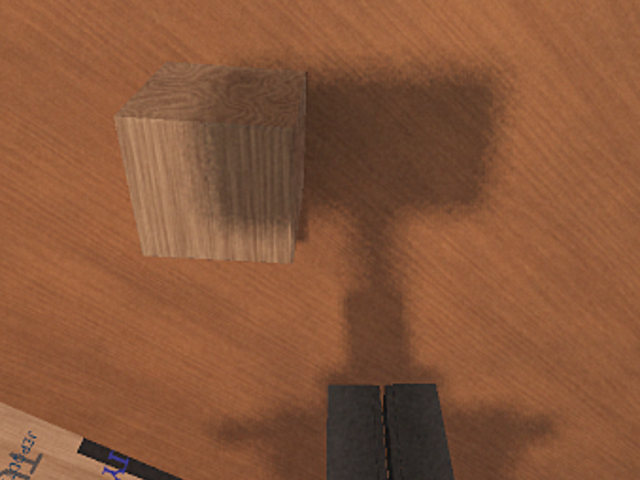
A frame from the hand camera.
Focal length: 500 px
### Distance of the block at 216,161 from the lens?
The camera is 5.1 inches from the block at 216,161.

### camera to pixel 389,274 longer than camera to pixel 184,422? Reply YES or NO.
NO

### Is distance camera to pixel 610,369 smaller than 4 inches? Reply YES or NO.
NO

